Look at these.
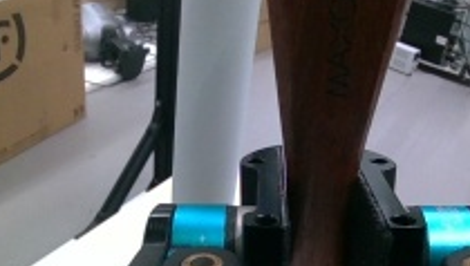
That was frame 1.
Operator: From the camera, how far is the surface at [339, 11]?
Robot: 0.07 meters
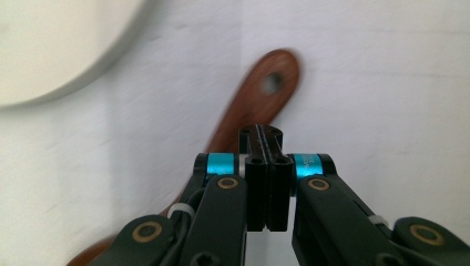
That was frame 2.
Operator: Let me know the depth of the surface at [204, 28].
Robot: 0.12 meters
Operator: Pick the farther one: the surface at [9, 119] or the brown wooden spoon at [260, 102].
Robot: The surface at [9, 119]
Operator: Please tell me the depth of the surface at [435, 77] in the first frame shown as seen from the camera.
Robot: 3.10 meters
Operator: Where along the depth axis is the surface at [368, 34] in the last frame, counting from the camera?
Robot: 0.12 meters
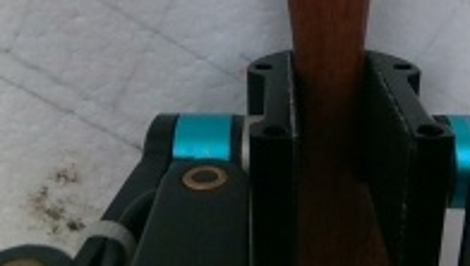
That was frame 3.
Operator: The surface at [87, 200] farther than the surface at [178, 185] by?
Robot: 0.06 meters
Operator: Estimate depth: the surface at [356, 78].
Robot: 0.08 meters
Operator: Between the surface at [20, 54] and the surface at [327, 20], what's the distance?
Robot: 0.06 meters
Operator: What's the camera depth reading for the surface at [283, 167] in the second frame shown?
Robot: 0.07 meters
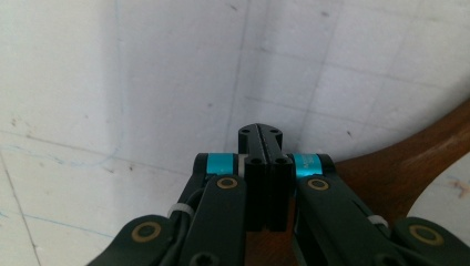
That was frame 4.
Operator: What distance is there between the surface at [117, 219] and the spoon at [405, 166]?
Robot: 0.15 meters
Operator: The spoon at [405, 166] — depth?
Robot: 0.08 meters
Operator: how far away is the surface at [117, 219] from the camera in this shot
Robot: 0.14 meters
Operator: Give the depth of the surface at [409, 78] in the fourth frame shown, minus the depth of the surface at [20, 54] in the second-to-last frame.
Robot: -0.02 meters
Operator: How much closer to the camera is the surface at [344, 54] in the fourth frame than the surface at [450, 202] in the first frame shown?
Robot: 1.75 meters
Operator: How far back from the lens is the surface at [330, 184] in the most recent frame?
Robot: 0.07 meters
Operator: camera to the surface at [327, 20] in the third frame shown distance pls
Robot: 0.08 meters
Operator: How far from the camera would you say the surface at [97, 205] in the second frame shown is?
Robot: 0.14 meters
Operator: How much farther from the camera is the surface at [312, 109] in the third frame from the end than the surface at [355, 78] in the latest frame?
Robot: 0.04 meters
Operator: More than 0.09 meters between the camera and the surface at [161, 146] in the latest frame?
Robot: Yes
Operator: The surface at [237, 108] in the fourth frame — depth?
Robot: 0.10 meters
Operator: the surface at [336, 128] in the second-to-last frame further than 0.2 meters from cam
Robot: No
